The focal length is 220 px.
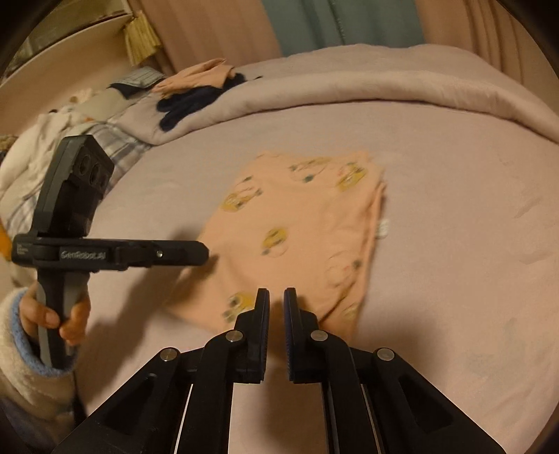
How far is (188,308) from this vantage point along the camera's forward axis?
18.2 cm

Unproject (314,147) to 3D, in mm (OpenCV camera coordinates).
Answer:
(54, -139, 300)

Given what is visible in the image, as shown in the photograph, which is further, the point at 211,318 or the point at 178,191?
the point at 178,191

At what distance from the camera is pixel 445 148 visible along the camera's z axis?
216 mm

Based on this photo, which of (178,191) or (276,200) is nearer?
(276,200)

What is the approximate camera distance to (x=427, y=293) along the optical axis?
13.0cm

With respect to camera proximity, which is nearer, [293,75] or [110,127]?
[293,75]

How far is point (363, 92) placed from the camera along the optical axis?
349 mm

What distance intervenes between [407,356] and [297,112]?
479 millimetres

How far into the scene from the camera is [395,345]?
11.8 centimetres

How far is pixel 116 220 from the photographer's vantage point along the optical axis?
0.412 metres

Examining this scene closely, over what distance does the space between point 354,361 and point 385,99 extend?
1.628 ft

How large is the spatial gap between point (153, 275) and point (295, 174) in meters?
0.213

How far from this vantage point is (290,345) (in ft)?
0.255

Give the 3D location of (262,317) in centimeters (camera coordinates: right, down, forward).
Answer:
(-0.7, 3.6, 9.4)

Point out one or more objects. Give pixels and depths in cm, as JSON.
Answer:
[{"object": "rolled duvet", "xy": [384, 91], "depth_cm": 32.7}, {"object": "small white tag", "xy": [383, 229], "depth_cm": 17.8}]

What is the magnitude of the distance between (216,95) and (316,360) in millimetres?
714

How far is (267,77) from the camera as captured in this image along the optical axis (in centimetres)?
59.5
